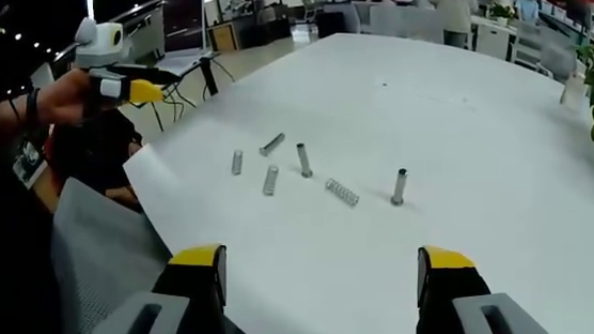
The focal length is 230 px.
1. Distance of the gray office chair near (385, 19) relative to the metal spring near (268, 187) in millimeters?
Around 1235 mm
